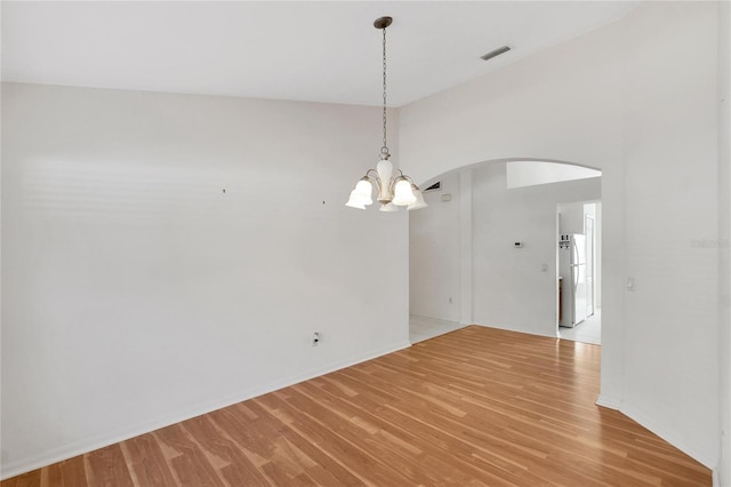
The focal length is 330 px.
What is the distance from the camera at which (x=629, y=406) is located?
293cm

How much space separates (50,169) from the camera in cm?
256

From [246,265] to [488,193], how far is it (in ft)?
15.3

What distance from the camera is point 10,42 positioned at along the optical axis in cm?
208

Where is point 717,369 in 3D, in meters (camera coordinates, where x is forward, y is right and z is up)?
(2.22, 2.38, -0.85)

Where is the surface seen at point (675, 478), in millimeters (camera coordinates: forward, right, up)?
(2152, 2028, -1535)

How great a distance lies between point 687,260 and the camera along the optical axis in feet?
8.04

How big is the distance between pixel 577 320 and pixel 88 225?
7318mm

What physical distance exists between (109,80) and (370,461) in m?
3.61

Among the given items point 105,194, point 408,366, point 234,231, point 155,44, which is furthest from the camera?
point 408,366

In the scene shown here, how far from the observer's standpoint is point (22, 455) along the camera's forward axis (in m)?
2.43

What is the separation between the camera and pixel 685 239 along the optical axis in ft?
8.04

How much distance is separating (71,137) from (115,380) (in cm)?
202

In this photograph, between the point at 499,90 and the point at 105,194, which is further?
the point at 499,90

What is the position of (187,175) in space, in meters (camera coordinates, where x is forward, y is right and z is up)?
(3.16, -1.71, 0.65)

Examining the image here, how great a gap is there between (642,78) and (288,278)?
384cm

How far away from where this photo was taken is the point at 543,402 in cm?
321

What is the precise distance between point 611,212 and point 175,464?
13.9 ft

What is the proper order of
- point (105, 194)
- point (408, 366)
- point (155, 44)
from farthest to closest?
point (408, 366) > point (105, 194) > point (155, 44)

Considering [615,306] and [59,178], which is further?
[615,306]

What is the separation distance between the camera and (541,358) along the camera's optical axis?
4430 millimetres

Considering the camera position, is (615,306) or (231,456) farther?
(615,306)

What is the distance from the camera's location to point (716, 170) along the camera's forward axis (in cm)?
224
